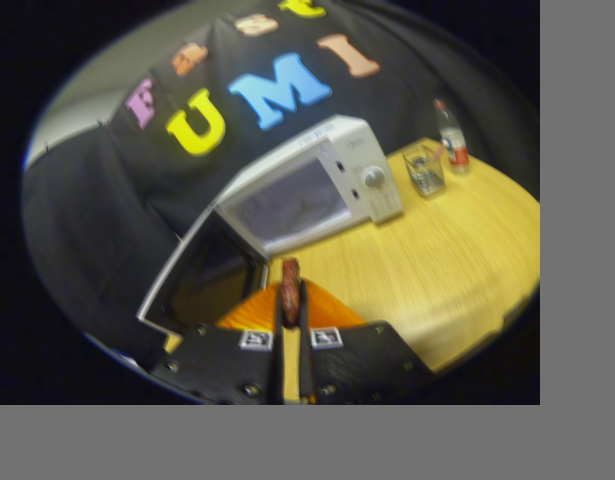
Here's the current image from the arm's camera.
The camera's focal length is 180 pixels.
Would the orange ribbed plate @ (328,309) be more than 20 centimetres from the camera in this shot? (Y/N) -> N
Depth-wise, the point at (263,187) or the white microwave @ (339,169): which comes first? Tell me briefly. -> That's the white microwave @ (339,169).
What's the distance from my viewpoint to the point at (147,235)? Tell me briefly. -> 84.6 centimetres or so.
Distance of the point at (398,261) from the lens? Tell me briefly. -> The camera is 23.6 centimetres from the point at (398,261).
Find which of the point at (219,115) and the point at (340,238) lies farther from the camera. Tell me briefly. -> The point at (219,115) is further away.
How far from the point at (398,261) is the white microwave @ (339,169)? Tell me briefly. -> I'd say 21.3 centimetres.
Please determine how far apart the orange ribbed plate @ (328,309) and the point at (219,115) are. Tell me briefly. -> About 84.3 centimetres apart.
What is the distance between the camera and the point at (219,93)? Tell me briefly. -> Its depth is about 65.4 centimetres.
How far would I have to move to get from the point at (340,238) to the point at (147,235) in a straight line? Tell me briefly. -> That's roughly 96.9 centimetres.
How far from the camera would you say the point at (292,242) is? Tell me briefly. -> About 43.2 centimetres.
